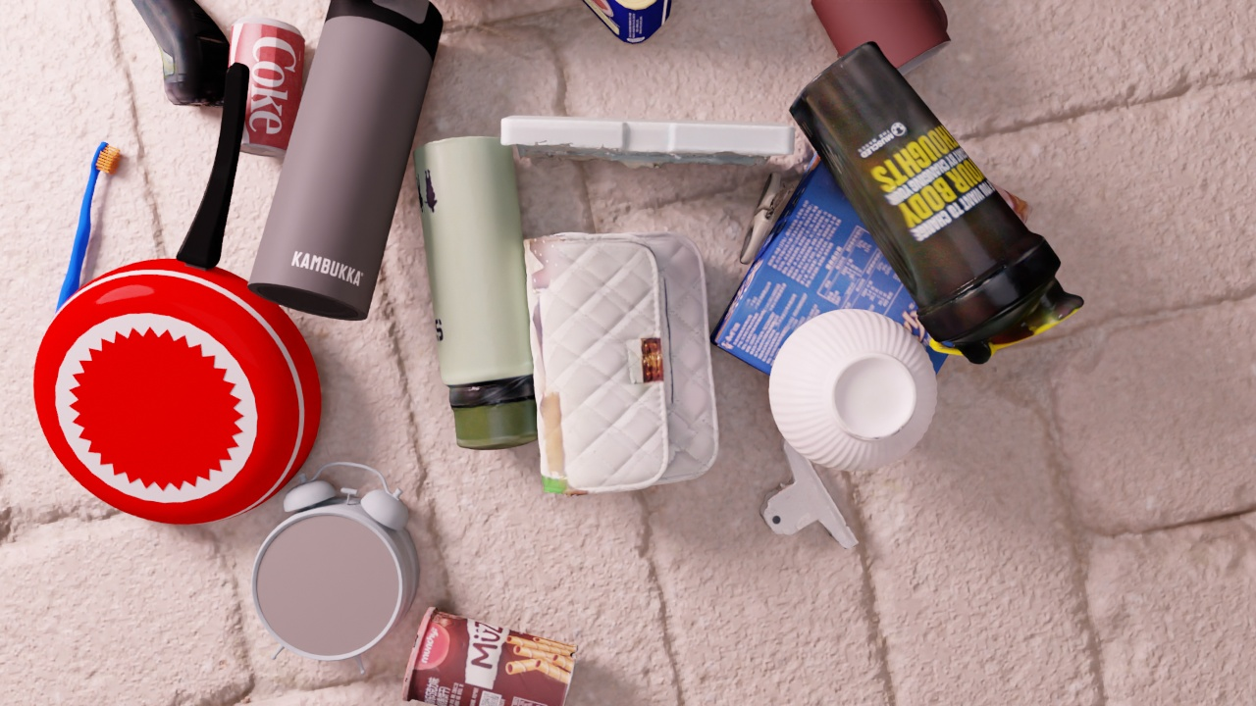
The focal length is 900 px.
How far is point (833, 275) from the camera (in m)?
0.65
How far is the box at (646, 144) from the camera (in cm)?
65.3
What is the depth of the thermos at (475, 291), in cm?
68.8
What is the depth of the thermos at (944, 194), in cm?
60.9
